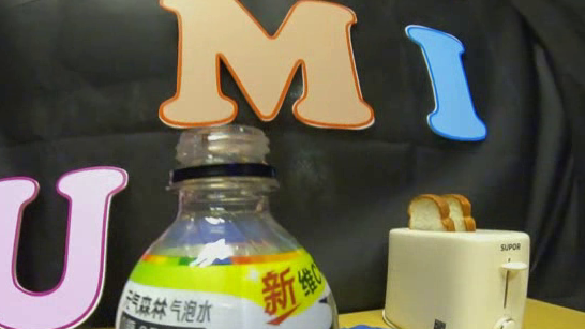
1. Along the viewing direction, how far away is the spot at <47, 80>, in mm? Tell me briefly.
Seen from the camera, the spot at <47, 80> lies at a depth of 521 mm.
2. Along the viewing direction, how far away is the spot at <362, 48>, in mm? Tell me briefly.
Seen from the camera, the spot at <362, 48> lies at a depth of 692 mm.
3. Along the viewing direction, how far away is the spot at <392, 281>, in mm? Tell me briefly.
Seen from the camera, the spot at <392, 281> lies at a depth of 529 mm.
